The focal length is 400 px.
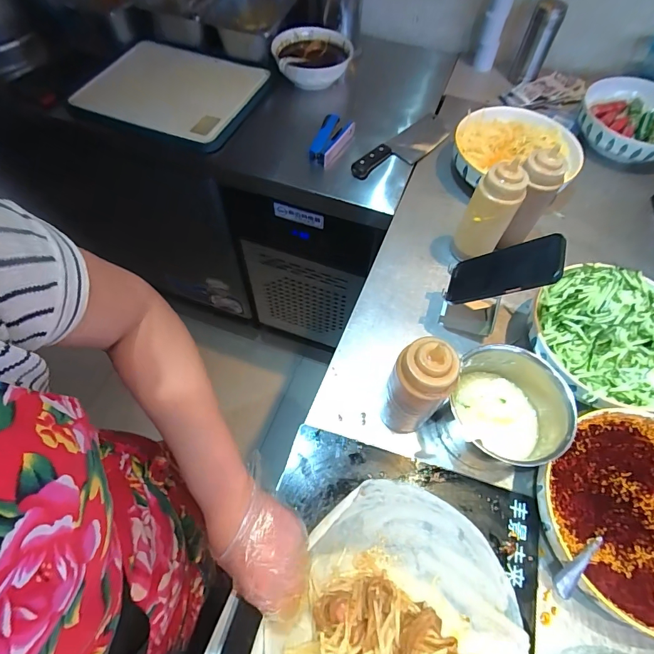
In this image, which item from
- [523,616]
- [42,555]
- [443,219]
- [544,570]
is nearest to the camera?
[42,555]

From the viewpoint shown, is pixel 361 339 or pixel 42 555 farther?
pixel 361 339

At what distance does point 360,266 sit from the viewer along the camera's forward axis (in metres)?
0.879

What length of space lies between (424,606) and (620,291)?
1.508 feet

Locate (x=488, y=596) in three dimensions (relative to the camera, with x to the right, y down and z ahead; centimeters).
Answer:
(17.0, 28.3, 41.6)

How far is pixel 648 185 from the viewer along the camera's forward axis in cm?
78.3

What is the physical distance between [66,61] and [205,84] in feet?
1.386

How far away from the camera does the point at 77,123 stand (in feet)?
2.727

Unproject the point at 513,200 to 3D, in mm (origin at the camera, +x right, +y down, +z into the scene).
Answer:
(262, -177, 555)

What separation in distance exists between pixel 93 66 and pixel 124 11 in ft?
0.594

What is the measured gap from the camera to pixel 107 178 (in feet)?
3.059

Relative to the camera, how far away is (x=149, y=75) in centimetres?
97.1

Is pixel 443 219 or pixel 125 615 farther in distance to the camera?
pixel 443 219

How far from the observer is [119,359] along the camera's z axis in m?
0.381

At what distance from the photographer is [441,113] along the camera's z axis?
87.3cm

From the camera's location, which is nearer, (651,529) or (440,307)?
(651,529)

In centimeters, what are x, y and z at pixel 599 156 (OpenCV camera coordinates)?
(56.7, -35.4, 82.3)

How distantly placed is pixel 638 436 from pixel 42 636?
23.37 inches

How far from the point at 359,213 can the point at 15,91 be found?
801 mm

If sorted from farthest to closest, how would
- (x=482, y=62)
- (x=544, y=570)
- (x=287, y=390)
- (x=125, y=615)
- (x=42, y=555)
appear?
(x=287, y=390)
(x=482, y=62)
(x=544, y=570)
(x=125, y=615)
(x=42, y=555)

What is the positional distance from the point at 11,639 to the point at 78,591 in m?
0.044

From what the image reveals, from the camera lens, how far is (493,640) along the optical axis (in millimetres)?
396

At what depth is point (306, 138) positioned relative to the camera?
80.2 centimetres
